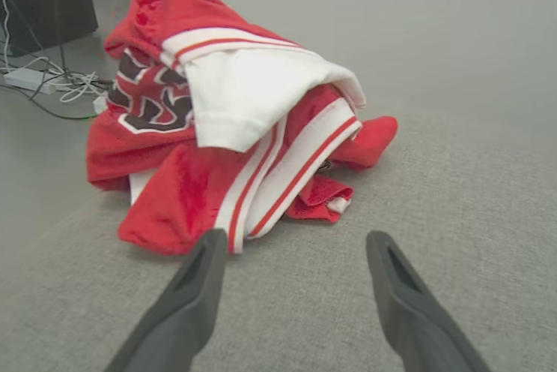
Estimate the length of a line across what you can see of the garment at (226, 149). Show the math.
Actual size ≈ 16.1 cm
Edge pixels: (114, 84), (339, 216)
Size in the image = sqrt((339 - 114)^2 + (216 - 84)^2) = 261 px
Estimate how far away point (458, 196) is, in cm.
27.1
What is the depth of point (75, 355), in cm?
17.3
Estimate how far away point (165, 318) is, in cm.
7.3
